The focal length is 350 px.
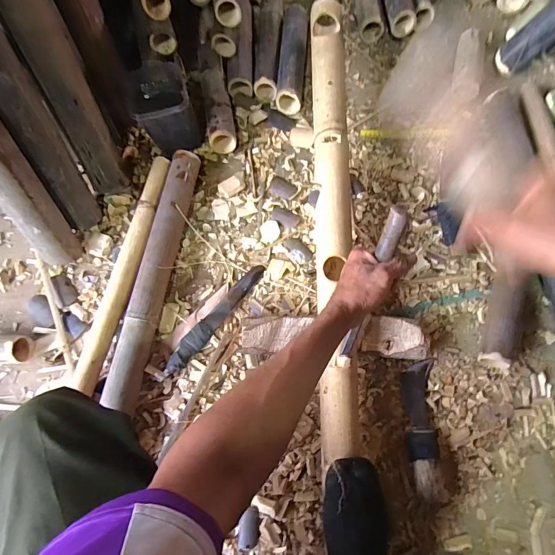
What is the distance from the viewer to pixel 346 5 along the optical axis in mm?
904

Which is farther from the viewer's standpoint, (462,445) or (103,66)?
(103,66)

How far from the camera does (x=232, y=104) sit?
840 mm

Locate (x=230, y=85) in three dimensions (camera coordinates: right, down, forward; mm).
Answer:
(-93, -407, 819)

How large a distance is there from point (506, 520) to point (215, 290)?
655mm

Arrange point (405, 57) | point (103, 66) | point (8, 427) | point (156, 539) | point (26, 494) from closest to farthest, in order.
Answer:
1. point (156, 539)
2. point (26, 494)
3. point (8, 427)
4. point (103, 66)
5. point (405, 57)

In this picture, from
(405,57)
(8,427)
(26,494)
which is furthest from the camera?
(405,57)

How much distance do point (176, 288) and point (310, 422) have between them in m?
0.367

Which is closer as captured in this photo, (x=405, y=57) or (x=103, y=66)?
(x=103, y=66)

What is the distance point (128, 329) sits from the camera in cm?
63.2

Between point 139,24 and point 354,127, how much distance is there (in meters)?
0.510

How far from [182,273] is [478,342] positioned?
59.0cm

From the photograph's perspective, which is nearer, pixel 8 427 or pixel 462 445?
pixel 8 427

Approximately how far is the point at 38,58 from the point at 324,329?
1.981 feet

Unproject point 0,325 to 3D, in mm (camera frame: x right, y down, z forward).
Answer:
(-529, 101, 731)

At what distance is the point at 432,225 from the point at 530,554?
23.68 inches

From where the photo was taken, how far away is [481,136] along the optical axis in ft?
2.435

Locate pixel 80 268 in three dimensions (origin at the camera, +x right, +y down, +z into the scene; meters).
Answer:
(-0.386, -0.012, 0.746)

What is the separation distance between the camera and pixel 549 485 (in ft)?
1.694

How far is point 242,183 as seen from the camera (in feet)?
2.557

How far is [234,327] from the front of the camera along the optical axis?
0.671m

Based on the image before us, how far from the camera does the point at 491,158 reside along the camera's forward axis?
72.1 cm

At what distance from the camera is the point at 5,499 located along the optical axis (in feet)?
1.231
